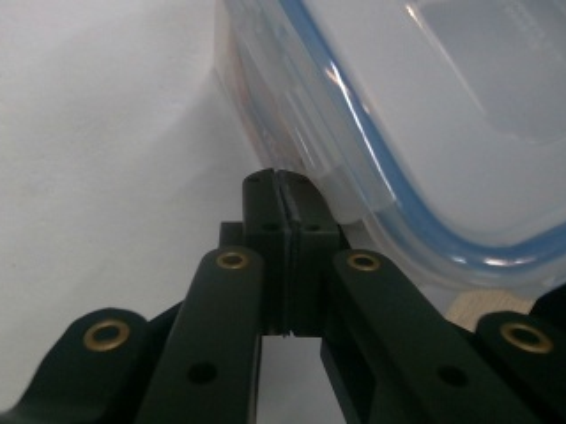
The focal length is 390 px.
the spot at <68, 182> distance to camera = 4.8 inches
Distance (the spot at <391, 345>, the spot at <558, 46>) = 8.5 inches
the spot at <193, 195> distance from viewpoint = 5.1 inches
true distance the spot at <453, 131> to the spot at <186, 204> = 4.6 inches
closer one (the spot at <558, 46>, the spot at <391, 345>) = the spot at <391, 345>
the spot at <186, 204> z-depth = 5.0 inches
